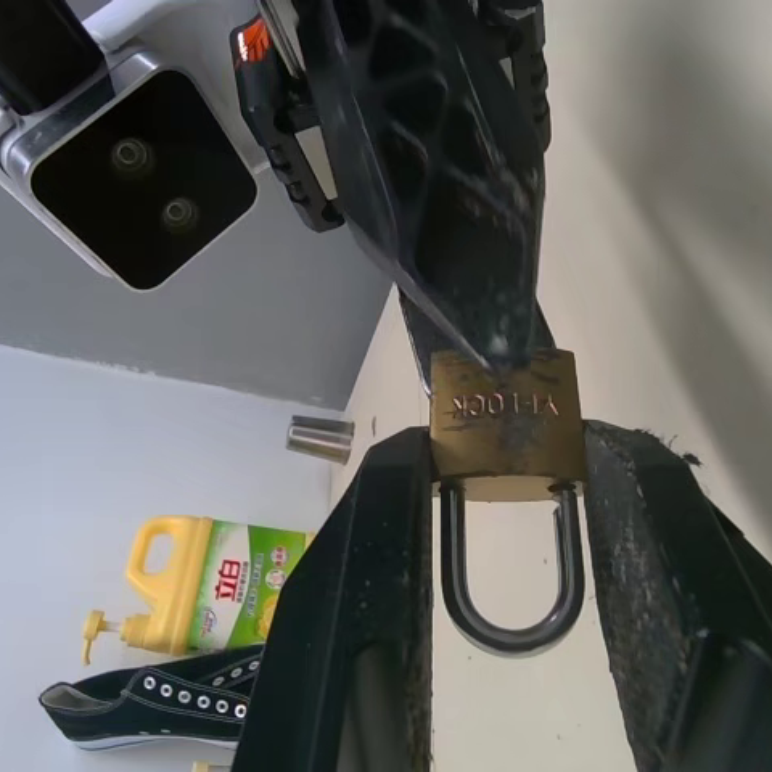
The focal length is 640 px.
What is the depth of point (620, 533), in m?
0.079
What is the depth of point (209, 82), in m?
0.140
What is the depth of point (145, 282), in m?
0.153
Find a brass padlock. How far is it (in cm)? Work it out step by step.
Pixel: (505, 433)
Endpoints: (430, 427), (581, 424)
Apparent span = sqrt((581 - 430)^2 + (427 - 424)^2) = 151 px
Real span: about 2.3 cm
Distance = focal length * real span / apparent span = 640 * 2.3 / 151 = 9.7 cm
